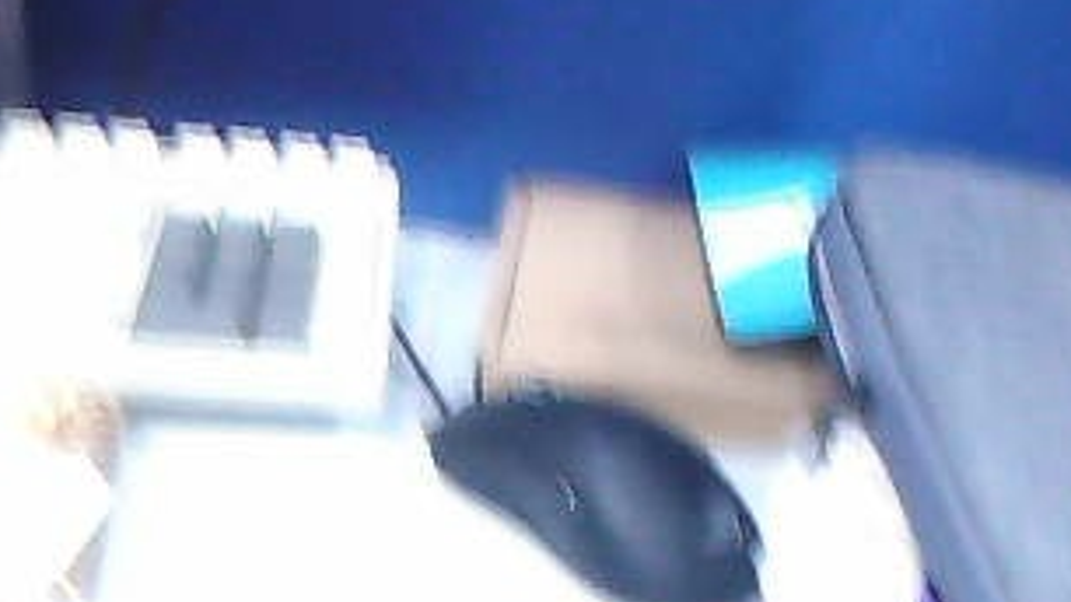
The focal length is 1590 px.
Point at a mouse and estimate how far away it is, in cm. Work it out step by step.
Location: (600, 502)
Endpoints: (563, 564), (665, 426)
Size in pixels = sqrt((665 - 563)^2 + (564 - 426)^2) = 172 px
Real size ≈ 5.5 cm
Depth = focal length * real size / size in pixels = 1590 * 5.5 / 172 = 50.8 cm
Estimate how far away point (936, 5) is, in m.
0.651
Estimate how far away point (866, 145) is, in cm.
68.3
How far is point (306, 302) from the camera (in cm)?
53.6
